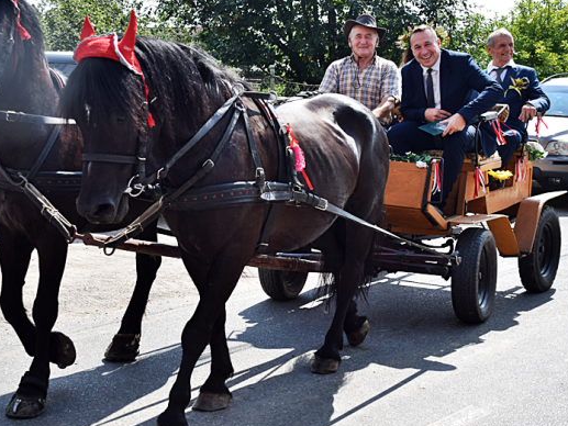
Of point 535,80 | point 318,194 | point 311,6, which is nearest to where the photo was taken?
point 318,194

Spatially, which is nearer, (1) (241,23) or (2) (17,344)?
(2) (17,344)

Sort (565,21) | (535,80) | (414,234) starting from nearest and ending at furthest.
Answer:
(414,234)
(535,80)
(565,21)

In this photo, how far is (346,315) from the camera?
16.2 ft

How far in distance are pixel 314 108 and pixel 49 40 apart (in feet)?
48.1

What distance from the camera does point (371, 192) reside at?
15.6 feet

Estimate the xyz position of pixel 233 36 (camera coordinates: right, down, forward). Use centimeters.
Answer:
(-107, -373, 1459)

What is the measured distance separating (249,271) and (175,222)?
4298mm

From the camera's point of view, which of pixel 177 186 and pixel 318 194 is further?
pixel 318 194

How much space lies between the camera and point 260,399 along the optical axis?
3972mm

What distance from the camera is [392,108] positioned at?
5.71m

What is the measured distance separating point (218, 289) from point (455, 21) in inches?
531

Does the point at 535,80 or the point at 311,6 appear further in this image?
the point at 311,6

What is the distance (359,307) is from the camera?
590 cm

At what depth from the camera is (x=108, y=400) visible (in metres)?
3.84

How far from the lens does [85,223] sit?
12.8 ft

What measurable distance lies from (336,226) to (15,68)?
237 centimetres

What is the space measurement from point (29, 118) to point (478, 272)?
11.1ft

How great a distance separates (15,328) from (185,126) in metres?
1.59

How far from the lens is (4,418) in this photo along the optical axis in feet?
11.5

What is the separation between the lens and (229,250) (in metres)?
3.44

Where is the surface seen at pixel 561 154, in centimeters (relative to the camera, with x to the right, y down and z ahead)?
(442, -94, 1137)

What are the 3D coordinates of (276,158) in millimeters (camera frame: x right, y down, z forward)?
(-42, -292, 3730)
